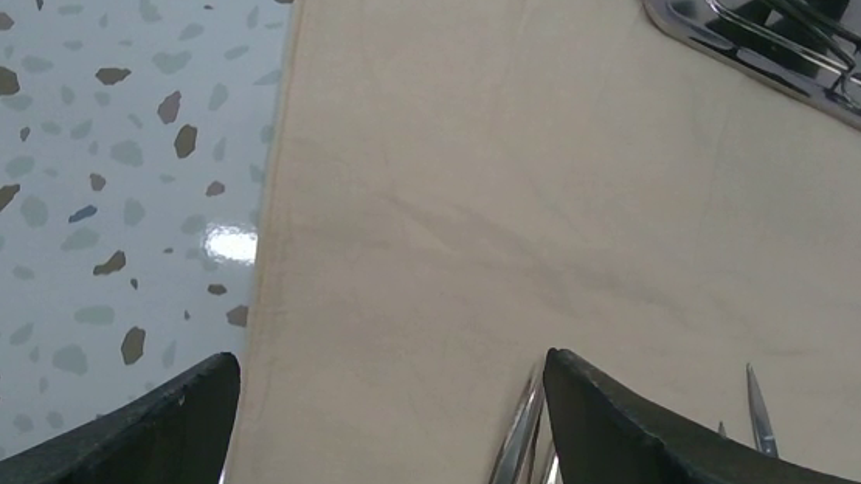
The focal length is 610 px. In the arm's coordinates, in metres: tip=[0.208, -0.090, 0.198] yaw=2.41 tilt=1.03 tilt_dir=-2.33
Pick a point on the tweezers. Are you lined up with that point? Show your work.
Tweezers: at (520, 438)
Where the gripper would land if lowered straight down: (390, 373)
Error right in the image ≈ 0.070 m
Error up in the image ≈ -0.035 m
Image right, in the arm's axes = (cos(yaw), sin(yaw)) = (cos(2.41), sin(2.41)) = (-0.744, 0.668)
Image up, in the arm's axes = (-sin(yaw), cos(yaw)) = (-0.668, -0.744)
Move = error right * image right + error up * image up = 0.070 * (-0.744, 0.668) + (-0.035) * (-0.668, -0.744) = (-0.029, 0.073) m
Goal = tip + move = (0.208, -0.090) + (-0.029, 0.073) = (0.179, -0.017) m
Length of the move = sqrt((-0.029)^2 + 0.073^2) = 0.079 m
Lined up (within 0.02 m)? 0.079 >= 0.02, so no
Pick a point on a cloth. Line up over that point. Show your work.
Cloth: at (514, 174)
Where the gripper would land if lowered straight down: (390, 373)
Error right in the image ≈ 0.071 m
Error up in the image ≈ 0.113 m
Image right, in the arm's axes = (cos(yaw), sin(yaw)) = (cos(2.41), sin(2.41)) = (-0.744, 0.668)
Image up, in the arm's axes = (-sin(yaw), cos(yaw)) = (-0.668, -0.744)
Move = error right * image right + error up * image up = 0.071 * (-0.744, 0.668) + 0.113 * (-0.668, -0.744) = (-0.128, -0.037) m
Goal = tip + move = (0.208, -0.090) + (-0.128, -0.037) = (0.080, -0.127) m
Length of the move = sqrt((-0.128)^2 + (-0.037)^2) = 0.133 m
Lined up before the move (within 0.02 m)? 0.133 >= 0.02, so no
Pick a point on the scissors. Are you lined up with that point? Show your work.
Scissors: at (855, 89)
Where the gripper would land if lowered straight down: (390, 373)
Error right in the image ≈ 0.291 m
Error up in the image ≈ 0.175 m
Image right, in the arm's axes = (cos(yaw), sin(yaw)) = (cos(2.41), sin(2.41)) = (-0.744, 0.668)
Image up, in the arm's axes = (-sin(yaw), cos(yaw)) = (-0.668, -0.744)
Move = error right * image right + error up * image up = 0.291 * (-0.744, 0.668) + 0.175 * (-0.668, -0.744) = (-0.333, 0.064) m
Goal = tip + move = (0.208, -0.090) + (-0.333, 0.064) = (-0.125, -0.026) m
Length of the move = sqrt((-0.333)^2 + 0.064^2) = 0.339 m
Lined up (within 0.02 m)? 0.339 >= 0.02, so no
